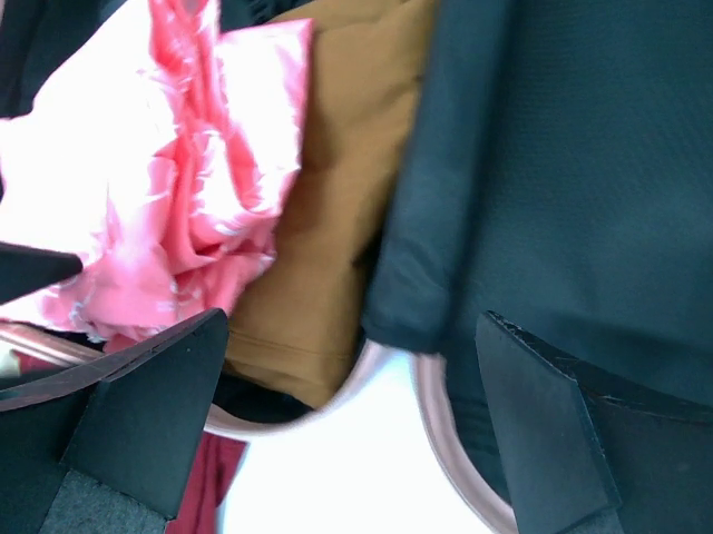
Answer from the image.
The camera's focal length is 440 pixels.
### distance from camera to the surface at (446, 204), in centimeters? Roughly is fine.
21

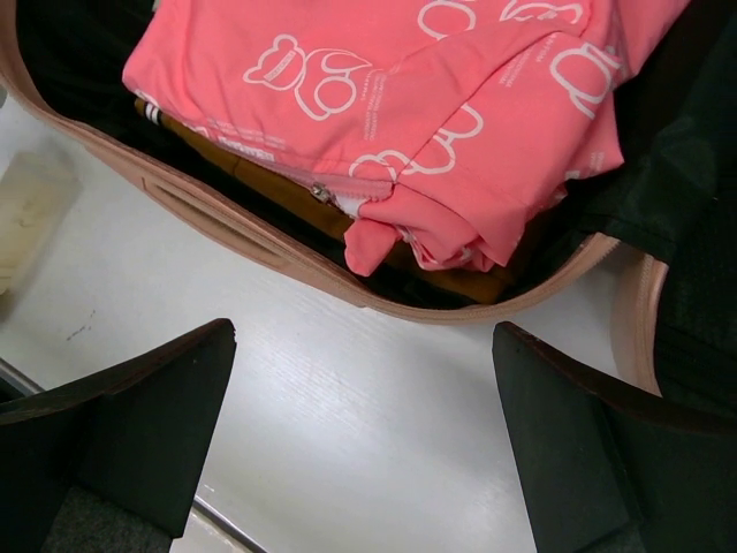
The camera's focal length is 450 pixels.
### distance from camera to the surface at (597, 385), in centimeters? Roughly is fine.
9

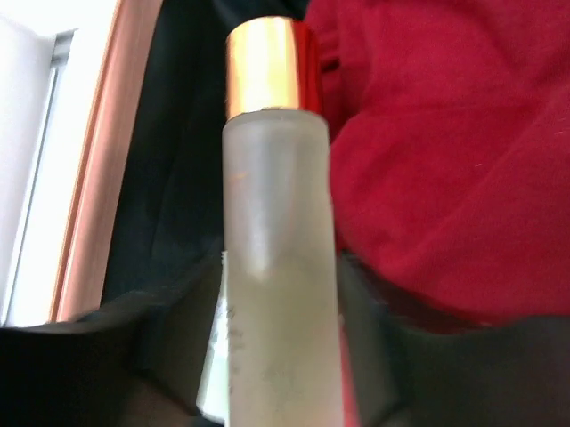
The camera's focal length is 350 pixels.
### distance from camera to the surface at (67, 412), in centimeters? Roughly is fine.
5

